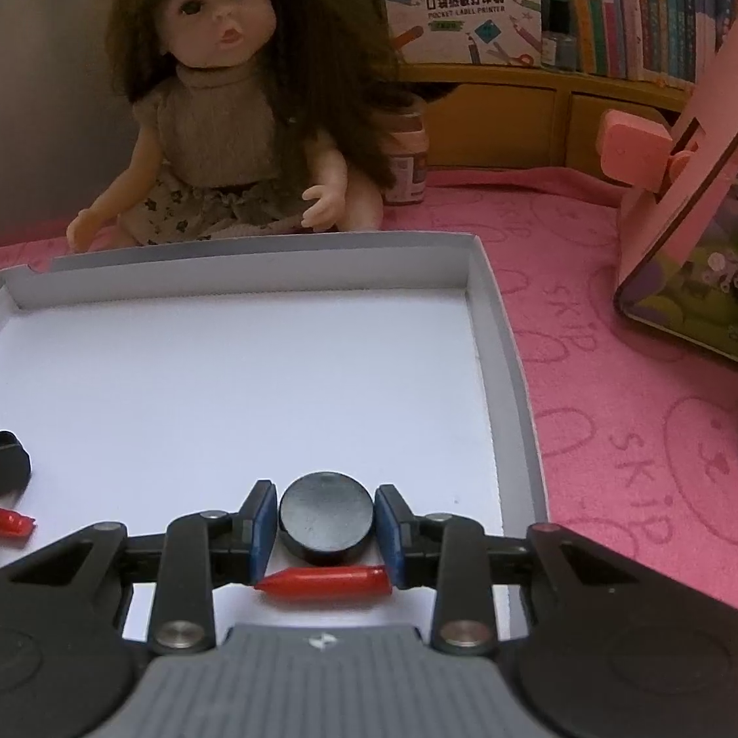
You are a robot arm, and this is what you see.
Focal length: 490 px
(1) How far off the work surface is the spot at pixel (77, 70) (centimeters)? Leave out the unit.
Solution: 12.9
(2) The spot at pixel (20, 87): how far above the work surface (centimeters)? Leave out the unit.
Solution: 13.4
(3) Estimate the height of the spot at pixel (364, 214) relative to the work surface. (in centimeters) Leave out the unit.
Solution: 2.4
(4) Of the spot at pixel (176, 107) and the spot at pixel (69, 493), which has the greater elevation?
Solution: spot at pixel (176, 107)
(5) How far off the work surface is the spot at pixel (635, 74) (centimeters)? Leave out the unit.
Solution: 9.8
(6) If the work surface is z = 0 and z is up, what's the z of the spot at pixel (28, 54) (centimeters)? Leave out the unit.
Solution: 16.1
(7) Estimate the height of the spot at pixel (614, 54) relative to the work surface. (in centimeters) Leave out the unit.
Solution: 11.4
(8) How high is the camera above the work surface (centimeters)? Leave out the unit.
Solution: 16.6
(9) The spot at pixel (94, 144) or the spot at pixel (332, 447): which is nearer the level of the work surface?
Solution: spot at pixel (332, 447)
